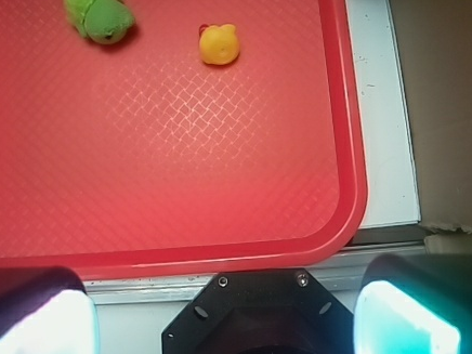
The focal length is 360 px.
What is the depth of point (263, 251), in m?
0.268
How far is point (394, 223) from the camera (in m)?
0.279
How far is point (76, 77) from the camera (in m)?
0.292
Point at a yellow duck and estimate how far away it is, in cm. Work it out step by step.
Position in the image: (221, 47)
Opposite edges: (199, 44), (239, 44)
Span in the image = 239 - 199 = 40 px
True span ≈ 3.1 cm
Depth = focal length × true span / span in the image = 360 × 3.1 / 40 = 27.9 cm
